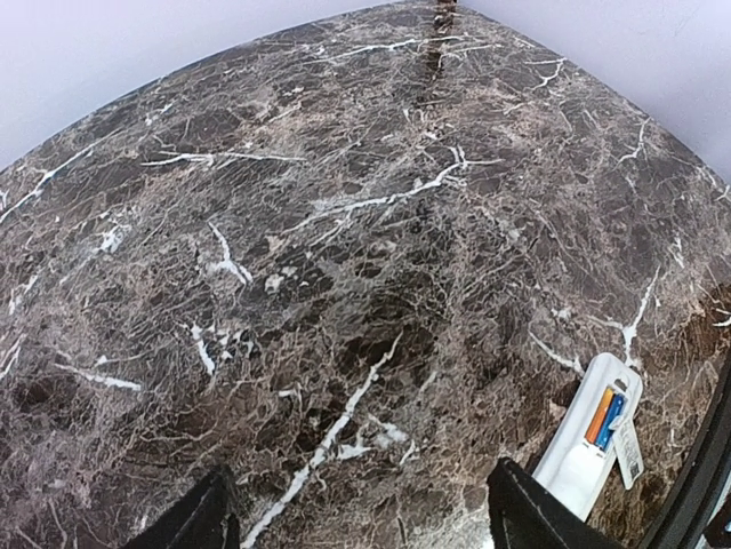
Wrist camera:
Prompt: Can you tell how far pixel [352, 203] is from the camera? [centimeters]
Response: 32.5 centimeters.

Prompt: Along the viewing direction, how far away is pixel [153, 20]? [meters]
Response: 0.398 meters.

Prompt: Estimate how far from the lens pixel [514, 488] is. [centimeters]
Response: 7.5 centimeters.

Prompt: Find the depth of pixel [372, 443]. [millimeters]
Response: 226 millimeters.

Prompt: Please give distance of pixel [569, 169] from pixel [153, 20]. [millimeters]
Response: 550 millimeters.

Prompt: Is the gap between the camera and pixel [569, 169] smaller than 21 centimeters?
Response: Nope.

